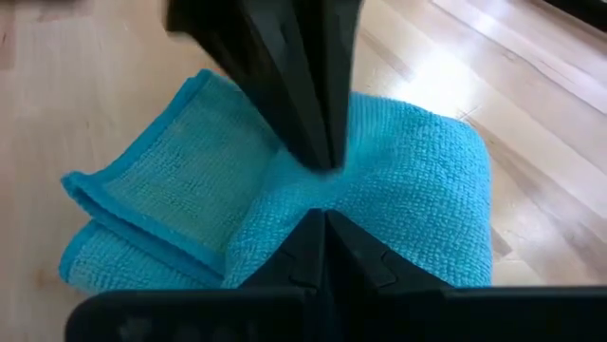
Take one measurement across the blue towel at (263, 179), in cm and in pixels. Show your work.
True size ≈ 15.9 cm
Endpoints: (64, 183), (490, 175)
Size in pixels = √((490 − 64)² + (183 − 175)²) = 426 px
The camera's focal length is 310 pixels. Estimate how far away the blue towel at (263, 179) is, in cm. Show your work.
Depth = focal length × true size / size in pixels = 310 × 15.9 / 426 = 11.6 cm
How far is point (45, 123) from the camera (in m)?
0.141
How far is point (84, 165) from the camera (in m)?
0.129
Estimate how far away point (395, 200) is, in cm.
10.0
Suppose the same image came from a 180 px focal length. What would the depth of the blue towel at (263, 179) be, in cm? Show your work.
Depth = focal length × true size / size in pixels = 180 × 15.9 / 426 = 6.7 cm
